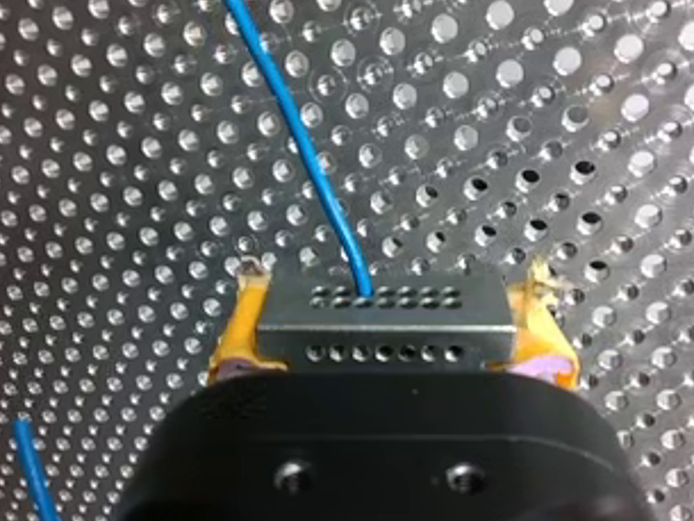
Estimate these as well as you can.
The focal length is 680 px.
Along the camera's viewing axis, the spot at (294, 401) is 0.08 meters out.
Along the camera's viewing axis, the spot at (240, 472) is 0.07 meters out.
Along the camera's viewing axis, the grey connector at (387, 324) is 0.12 meters out.
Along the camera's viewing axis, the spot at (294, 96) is 0.27 meters out.
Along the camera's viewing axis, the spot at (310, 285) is 0.13 meters out.
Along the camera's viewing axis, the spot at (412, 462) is 0.07 meters out.
